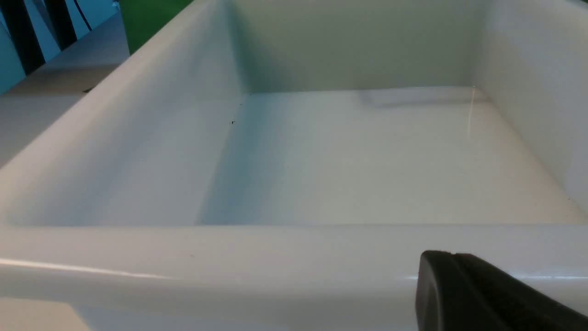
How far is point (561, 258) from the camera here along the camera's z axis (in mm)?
134

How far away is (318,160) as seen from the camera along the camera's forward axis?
43.9 cm

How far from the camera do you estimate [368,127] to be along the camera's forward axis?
49.1 cm

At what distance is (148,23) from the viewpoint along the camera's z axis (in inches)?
23.64

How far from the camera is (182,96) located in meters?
0.371

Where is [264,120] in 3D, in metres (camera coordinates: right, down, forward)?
(-0.039, -0.064, 0.526)

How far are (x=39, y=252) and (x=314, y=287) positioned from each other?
10.2 cm

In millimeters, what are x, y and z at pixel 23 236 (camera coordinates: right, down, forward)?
(-106, 25, 162)

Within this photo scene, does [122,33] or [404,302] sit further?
[122,33]

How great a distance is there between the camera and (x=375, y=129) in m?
0.486

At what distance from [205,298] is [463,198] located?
29.2 centimetres

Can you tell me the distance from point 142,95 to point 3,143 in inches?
13.66

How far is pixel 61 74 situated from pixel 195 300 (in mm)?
736

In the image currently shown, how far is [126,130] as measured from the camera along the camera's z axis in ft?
0.893

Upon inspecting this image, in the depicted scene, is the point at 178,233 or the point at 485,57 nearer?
the point at 178,233

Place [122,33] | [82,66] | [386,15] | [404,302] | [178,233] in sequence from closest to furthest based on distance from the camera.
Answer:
1. [404,302]
2. [178,233]
3. [386,15]
4. [82,66]
5. [122,33]

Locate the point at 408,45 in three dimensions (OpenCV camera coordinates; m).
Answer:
(0.153, -0.169, 0.564)

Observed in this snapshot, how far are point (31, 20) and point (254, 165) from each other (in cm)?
75.4

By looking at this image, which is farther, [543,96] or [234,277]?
[543,96]

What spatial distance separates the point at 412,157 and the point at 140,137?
10.75 inches

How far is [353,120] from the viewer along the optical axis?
507 millimetres

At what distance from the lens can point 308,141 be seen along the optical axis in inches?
18.60

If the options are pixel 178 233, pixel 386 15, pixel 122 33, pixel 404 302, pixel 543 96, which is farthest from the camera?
pixel 122 33
